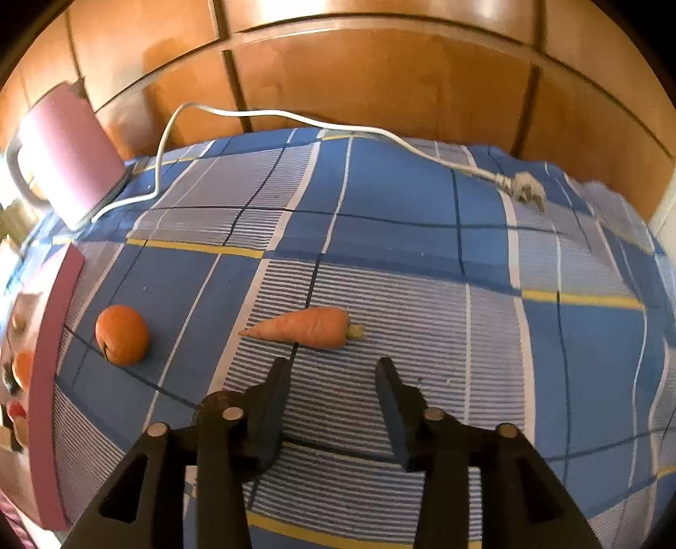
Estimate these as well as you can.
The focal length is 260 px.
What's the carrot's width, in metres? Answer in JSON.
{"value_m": 0.017}
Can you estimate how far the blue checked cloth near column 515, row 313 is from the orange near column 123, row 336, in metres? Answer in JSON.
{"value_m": 0.241}
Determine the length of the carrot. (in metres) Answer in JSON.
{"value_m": 0.065}
